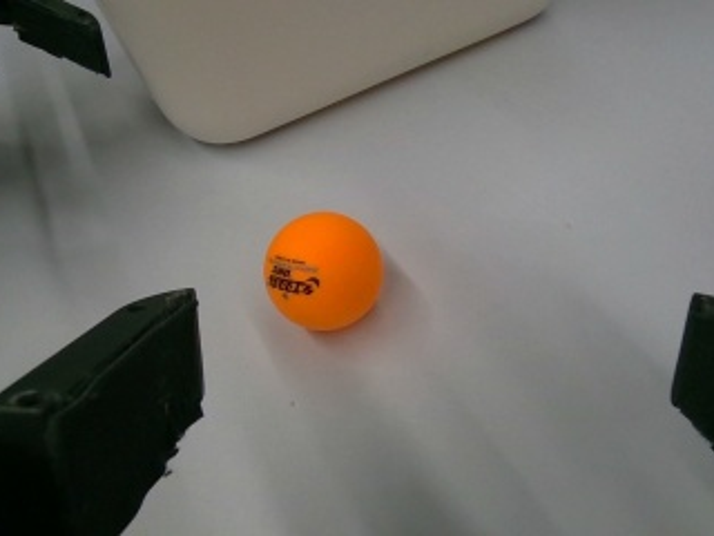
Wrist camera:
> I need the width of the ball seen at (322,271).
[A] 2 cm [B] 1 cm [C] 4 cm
C
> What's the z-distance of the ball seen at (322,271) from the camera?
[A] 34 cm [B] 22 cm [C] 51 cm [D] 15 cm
D
